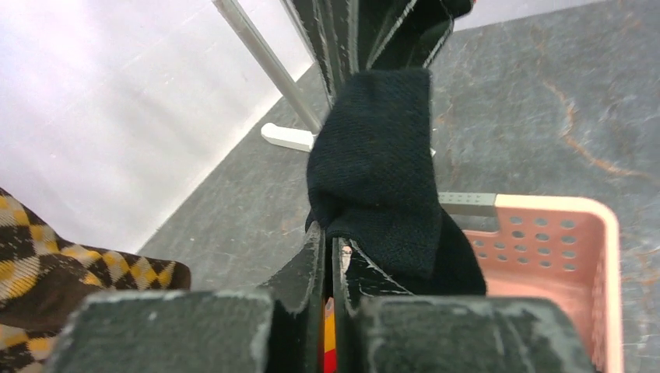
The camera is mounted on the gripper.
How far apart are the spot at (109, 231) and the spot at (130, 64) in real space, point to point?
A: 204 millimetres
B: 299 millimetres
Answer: B
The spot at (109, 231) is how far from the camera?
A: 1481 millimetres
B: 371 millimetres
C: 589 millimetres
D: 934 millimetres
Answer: C
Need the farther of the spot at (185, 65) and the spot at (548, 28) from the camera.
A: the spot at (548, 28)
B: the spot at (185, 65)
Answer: B
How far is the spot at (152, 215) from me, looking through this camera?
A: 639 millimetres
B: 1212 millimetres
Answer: A
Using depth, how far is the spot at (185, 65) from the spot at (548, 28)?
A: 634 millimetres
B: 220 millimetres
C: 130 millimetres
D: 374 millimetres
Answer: A
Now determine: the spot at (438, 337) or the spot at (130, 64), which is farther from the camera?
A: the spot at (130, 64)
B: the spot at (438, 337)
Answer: A
